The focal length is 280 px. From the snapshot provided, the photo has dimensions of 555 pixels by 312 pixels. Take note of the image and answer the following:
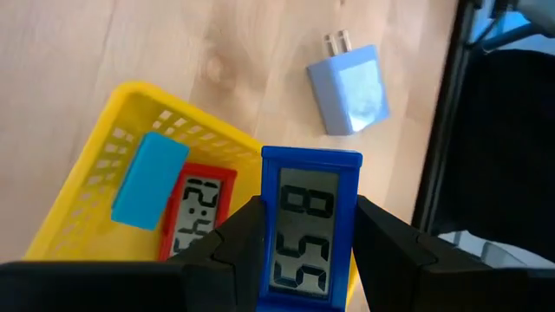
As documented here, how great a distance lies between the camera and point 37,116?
13.6 cm

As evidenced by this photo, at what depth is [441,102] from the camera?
11.76 inches

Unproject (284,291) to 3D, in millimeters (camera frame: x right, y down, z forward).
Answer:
(2, 45, 95)

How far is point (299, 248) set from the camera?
0.308ft

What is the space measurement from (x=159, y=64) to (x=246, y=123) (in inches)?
2.50

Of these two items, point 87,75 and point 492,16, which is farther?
point 492,16

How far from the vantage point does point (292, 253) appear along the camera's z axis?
0.310 ft

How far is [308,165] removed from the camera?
0.304 feet

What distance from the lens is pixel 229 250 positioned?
0.208 ft

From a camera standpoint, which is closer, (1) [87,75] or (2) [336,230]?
(2) [336,230]

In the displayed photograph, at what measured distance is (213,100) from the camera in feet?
0.587

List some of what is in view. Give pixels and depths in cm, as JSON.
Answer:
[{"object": "small blue digital clock", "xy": [309, 220], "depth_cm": 9.3}, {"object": "lavender plug block", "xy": [349, 89], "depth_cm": 20.1}, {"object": "light blue block", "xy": [149, 180], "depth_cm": 10.8}, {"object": "red clock", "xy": [199, 212], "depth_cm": 15.9}]

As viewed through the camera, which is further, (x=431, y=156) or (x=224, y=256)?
(x=431, y=156)

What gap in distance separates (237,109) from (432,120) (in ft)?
0.717

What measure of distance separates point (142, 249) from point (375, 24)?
0.820 feet

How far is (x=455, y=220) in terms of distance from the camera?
1.055ft

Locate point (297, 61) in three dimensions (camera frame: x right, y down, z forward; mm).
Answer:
(12, -72, 207)

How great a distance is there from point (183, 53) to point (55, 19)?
61mm
